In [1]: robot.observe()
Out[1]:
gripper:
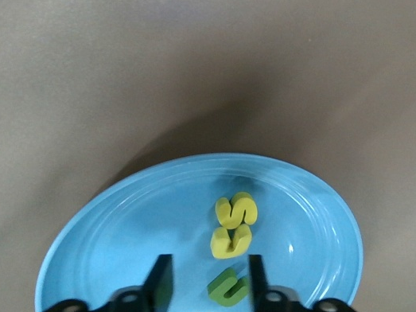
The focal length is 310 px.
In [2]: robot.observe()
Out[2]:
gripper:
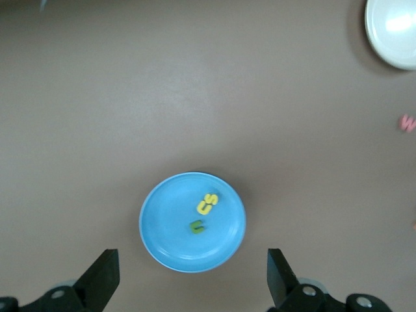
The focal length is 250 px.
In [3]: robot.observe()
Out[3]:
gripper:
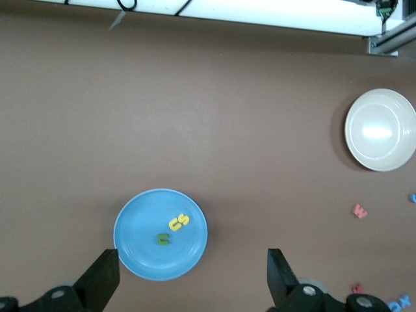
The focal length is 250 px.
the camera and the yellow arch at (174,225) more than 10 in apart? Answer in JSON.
{"estimate": true}
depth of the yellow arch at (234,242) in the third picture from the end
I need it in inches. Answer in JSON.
{"estimate_in": 7.3}
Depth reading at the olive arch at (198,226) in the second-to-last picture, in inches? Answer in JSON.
{"estimate_in": 19.4}
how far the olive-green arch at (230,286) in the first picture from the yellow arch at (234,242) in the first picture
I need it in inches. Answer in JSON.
{"estimate_in": 1.6}
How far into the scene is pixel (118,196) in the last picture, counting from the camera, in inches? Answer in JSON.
{"estimate_in": 21.6}
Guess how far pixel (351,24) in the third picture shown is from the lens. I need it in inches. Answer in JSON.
{"estimate_in": 22.2}
